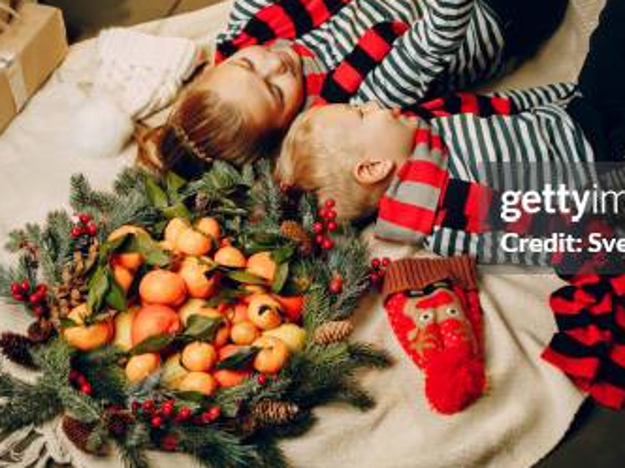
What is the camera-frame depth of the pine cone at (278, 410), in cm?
124.3
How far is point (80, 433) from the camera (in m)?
1.233
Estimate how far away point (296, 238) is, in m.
1.433
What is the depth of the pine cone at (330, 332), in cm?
134.2
